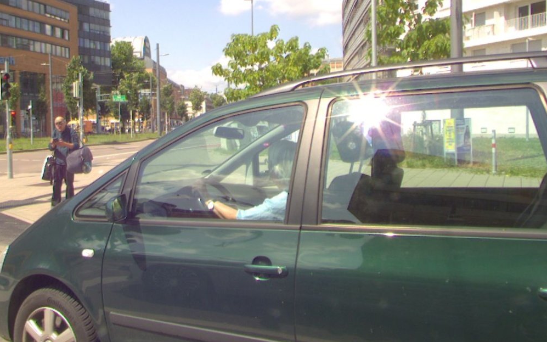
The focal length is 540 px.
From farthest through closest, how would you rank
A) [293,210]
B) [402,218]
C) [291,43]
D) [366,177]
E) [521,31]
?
1. [521,31]
2. [291,43]
3. [293,210]
4. [402,218]
5. [366,177]

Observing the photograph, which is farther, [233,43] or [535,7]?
[535,7]

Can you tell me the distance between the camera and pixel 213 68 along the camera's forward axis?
25.9 metres

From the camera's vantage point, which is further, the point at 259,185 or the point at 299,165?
the point at 259,185

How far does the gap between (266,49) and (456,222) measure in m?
22.5

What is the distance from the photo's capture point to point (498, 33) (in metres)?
43.8

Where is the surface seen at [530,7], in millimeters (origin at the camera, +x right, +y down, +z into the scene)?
(18528, -11602, 42662)

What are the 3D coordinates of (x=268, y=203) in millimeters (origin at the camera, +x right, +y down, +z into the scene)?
(-49, 230, 3996)

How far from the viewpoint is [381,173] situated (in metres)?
3.08

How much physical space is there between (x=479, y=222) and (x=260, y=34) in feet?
82.5

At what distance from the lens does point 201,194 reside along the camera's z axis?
9.14 ft

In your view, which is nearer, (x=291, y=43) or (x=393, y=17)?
(x=393, y=17)

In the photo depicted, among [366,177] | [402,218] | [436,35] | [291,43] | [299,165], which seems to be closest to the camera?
[299,165]

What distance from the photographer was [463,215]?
146 inches

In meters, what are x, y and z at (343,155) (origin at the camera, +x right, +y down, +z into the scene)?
(0.30, -0.07, 2.50)

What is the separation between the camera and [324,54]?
35648mm

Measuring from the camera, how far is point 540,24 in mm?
40695

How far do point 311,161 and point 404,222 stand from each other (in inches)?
62.1

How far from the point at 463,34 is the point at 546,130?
1286cm

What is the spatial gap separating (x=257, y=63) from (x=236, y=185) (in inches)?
876

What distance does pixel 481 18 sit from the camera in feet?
150

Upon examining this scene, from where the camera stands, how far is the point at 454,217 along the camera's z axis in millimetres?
3681

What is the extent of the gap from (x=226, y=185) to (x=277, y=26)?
76.4ft
